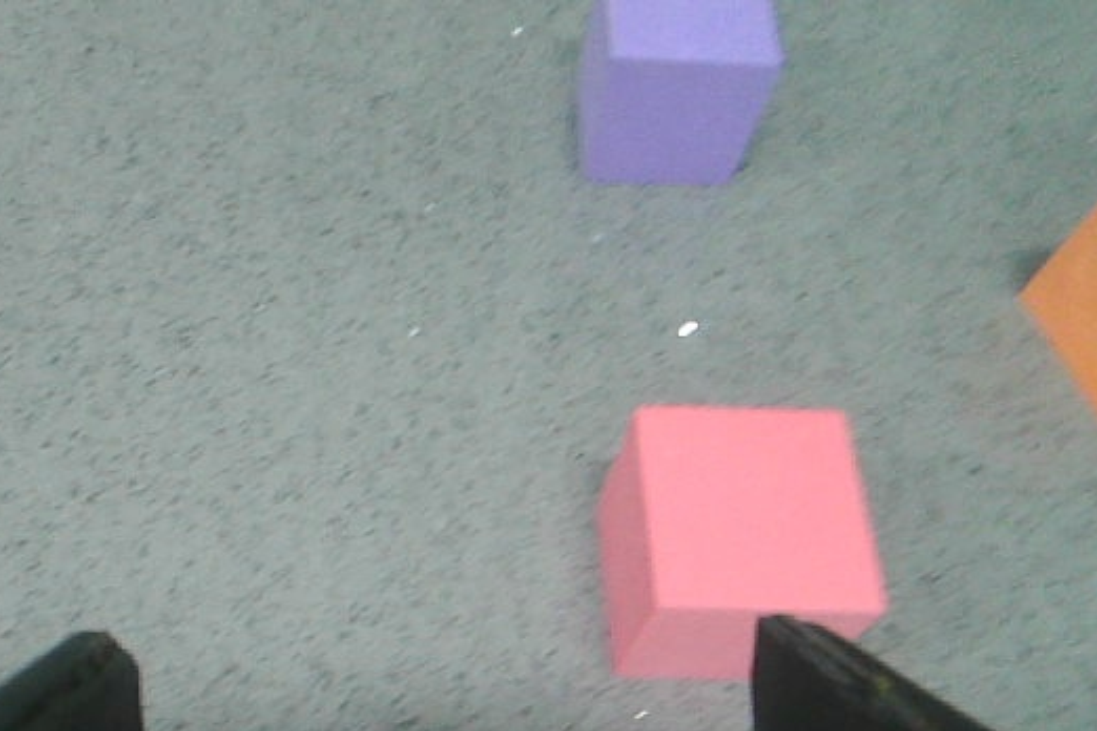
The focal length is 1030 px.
Question: Toward which side of the frame must the purple block at pixel (677, 72) be moved to get to the orange block at pixel (1068, 295)? Select left or right.
A: left B: right
Answer: B

Question: If the red-pink block at pixel (732, 509) were slid to the orange block at pixel (1068, 295), which way would it move in the image, down or up?
A: down B: up
Answer: B

Question: Quick one: the red-pink block at pixel (732, 509) wider than 4 cm?
A: Yes B: No
Answer: A

Question: Is the red-pink block at pixel (732, 509) to the left or right of the orange block at pixel (1068, 295) in the image?
A: right B: left
Answer: B

